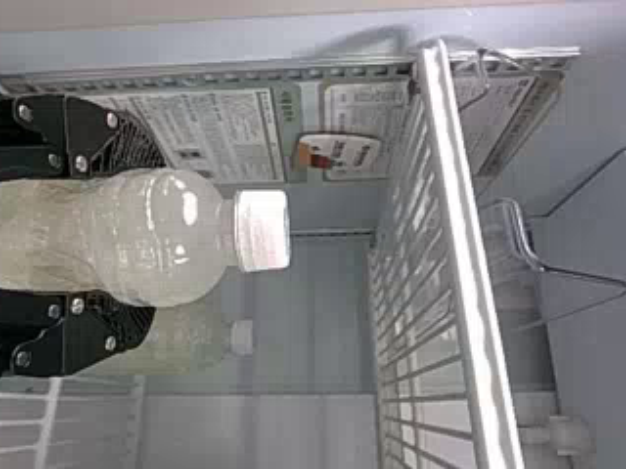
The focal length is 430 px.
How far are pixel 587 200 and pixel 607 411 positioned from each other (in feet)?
0.644

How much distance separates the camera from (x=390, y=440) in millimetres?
431

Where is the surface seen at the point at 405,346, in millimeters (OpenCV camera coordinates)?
(73, 89, 338)

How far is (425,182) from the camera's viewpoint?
0.264 m

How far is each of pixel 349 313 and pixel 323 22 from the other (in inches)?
14.43

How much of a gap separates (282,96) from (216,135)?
73mm

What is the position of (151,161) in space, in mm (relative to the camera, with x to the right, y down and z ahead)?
(-68, -31, 177)

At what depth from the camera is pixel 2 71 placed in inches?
10.57

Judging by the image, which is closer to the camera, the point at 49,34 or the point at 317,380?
the point at 49,34

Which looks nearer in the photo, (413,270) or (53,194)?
(53,194)

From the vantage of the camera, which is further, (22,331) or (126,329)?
(126,329)

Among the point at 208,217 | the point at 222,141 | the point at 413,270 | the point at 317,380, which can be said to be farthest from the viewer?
the point at 317,380

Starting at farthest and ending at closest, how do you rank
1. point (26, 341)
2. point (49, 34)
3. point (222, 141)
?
point (222, 141) → point (49, 34) → point (26, 341)

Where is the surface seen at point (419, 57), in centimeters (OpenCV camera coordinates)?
(5.8, -9.7, 23.3)

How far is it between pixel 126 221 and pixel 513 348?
491 mm

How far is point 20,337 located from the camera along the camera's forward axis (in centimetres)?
12.2

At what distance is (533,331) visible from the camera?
0.509 meters

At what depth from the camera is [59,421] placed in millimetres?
336

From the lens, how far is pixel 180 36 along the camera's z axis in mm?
249

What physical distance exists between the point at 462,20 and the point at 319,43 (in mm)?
83

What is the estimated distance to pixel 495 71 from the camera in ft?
0.927

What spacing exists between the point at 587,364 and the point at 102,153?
1.517 feet

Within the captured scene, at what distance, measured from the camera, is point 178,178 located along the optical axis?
14.9cm
